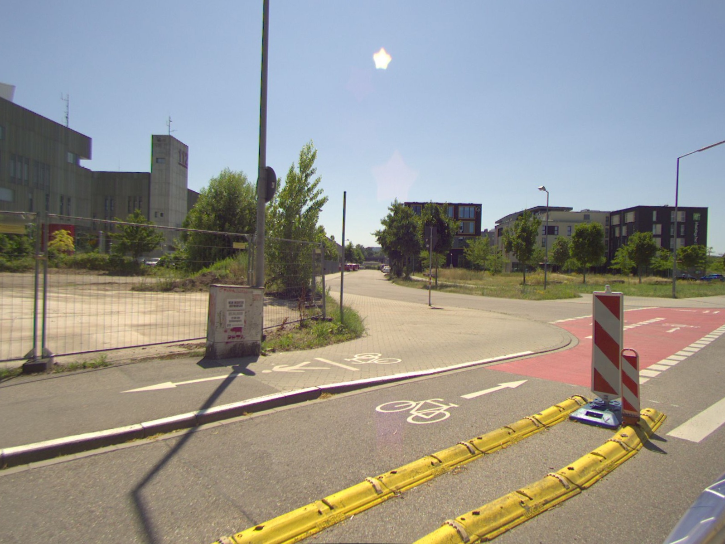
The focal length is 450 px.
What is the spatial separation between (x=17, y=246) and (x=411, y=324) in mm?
48693

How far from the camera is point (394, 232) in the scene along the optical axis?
45381 millimetres

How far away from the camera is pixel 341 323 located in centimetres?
959

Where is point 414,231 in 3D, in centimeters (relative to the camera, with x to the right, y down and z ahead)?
(508, -381, 4382)

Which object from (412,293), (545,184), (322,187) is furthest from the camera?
(545,184)

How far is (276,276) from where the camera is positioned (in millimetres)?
20739

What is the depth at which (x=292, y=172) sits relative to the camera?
19.2 m

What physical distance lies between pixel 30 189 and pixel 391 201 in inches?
2293

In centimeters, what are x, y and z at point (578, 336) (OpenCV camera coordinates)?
(520, 148, 1089)

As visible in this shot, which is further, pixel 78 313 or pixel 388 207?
pixel 388 207

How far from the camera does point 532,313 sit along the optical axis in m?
16.0

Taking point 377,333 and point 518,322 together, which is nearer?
point 377,333

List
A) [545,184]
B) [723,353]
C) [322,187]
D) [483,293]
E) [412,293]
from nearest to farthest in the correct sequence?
1. [723,353]
2. [322,187]
3. [412,293]
4. [483,293]
5. [545,184]

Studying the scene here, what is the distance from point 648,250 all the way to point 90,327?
6281 cm

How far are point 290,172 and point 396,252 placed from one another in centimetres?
3559

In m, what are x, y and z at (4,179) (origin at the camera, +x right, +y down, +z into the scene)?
(-52.72, -13.10, 65.60)

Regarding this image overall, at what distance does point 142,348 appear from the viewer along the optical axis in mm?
7478

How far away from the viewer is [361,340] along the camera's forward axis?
30.0ft

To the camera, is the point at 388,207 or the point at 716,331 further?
the point at 388,207

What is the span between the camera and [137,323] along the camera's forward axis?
10700mm

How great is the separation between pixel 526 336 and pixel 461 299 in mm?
10938

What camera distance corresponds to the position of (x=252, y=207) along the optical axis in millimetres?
37989

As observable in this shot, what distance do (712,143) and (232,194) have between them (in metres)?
32.6
